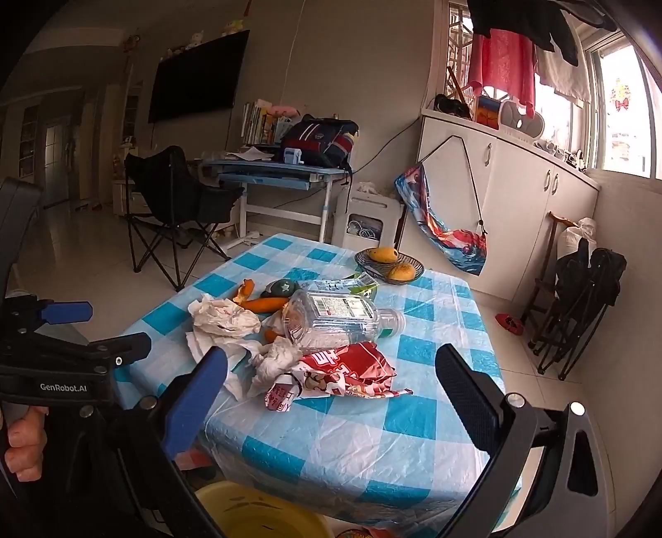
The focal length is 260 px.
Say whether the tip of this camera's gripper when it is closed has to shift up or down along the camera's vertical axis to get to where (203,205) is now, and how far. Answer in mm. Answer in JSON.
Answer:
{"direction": "up", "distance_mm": 360}

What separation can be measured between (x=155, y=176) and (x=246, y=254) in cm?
77.1

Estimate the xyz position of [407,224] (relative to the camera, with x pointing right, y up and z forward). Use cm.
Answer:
(40.7, 28.6, 129.5)

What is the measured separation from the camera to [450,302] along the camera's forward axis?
0.449 meters

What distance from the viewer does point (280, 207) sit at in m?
1.665

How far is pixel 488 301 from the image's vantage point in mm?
1301

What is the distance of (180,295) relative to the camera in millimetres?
346

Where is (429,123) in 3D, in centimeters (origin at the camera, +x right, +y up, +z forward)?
(49.5, 78.3, 104.6)

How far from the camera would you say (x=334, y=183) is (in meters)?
1.393

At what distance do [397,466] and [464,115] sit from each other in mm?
1685

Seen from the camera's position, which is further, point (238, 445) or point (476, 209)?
point (476, 209)

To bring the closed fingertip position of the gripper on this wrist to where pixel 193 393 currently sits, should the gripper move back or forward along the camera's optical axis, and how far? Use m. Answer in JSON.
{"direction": "back", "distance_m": 0.057}

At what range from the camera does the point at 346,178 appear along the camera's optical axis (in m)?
1.274

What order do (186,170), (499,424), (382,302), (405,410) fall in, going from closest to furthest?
1. (499,424)
2. (405,410)
3. (382,302)
4. (186,170)

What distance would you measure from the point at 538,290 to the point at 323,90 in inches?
70.55

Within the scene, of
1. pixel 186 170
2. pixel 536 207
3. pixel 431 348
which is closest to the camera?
pixel 431 348

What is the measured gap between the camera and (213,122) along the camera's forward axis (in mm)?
1592

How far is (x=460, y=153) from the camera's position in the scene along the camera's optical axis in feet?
3.458

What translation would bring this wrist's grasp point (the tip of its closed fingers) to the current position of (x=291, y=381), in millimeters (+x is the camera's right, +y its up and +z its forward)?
(-35, -51, 70)

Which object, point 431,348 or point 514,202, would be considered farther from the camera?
point 514,202

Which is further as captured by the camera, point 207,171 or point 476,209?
point 207,171

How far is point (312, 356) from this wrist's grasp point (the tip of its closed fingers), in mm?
129

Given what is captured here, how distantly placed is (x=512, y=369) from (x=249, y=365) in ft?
3.724

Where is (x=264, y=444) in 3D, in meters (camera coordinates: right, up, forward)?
(-0.057, -0.142, 0.177)

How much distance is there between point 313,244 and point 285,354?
0.393 metres

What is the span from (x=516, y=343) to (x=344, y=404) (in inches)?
49.67

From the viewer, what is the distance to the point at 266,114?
1.350 metres
